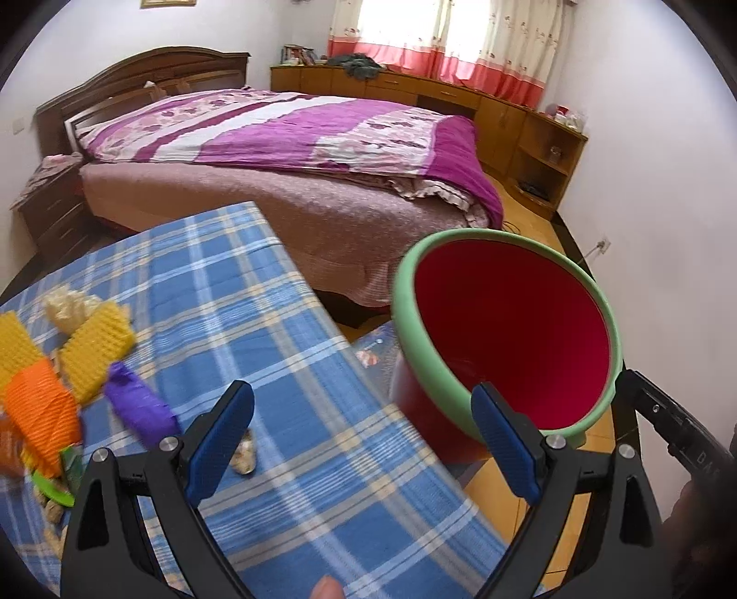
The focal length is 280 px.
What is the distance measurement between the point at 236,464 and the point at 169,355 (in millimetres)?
106

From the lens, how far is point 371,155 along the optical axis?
61.5 cm

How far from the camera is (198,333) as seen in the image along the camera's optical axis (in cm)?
20.0

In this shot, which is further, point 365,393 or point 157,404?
point 365,393

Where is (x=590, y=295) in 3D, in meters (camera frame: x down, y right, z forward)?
(-0.011, 0.259, 0.249)

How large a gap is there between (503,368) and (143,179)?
47.08 inches

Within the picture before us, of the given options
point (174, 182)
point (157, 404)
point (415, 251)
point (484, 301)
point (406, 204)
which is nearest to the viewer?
point (157, 404)

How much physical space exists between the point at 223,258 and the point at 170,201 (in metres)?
0.739

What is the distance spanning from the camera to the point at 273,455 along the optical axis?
0.150 meters

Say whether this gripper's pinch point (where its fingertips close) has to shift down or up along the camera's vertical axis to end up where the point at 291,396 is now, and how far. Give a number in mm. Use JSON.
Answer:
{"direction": "down", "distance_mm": 27}

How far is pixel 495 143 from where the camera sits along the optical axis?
2171mm

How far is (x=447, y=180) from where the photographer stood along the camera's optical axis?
561 millimetres

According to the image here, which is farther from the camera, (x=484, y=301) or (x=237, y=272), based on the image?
(x=484, y=301)

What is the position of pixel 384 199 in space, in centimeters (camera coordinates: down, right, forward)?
(-23.6, 4.3, 60.6)

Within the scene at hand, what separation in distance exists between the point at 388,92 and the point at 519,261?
284.8 centimetres

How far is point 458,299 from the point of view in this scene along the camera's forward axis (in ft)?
1.169

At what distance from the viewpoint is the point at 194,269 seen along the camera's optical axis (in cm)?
25.1

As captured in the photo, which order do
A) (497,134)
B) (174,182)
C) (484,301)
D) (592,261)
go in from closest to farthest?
1. (484,301)
2. (174,182)
3. (592,261)
4. (497,134)

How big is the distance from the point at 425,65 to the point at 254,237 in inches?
125.06

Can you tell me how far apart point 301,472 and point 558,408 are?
10.84 inches

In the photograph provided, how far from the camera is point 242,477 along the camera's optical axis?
0.135 metres

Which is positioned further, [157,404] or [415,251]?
[415,251]

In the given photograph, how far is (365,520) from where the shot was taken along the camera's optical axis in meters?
0.129

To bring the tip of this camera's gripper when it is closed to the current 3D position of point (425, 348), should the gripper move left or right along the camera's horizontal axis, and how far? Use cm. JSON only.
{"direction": "right", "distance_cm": 4.1}

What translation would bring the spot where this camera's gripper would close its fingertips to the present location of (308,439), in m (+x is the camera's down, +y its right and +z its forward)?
(0.049, -0.035, 0.030)

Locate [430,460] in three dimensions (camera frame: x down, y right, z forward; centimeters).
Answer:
(10.0, 4.2, 15.9)

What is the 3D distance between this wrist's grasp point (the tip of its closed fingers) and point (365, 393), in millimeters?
64
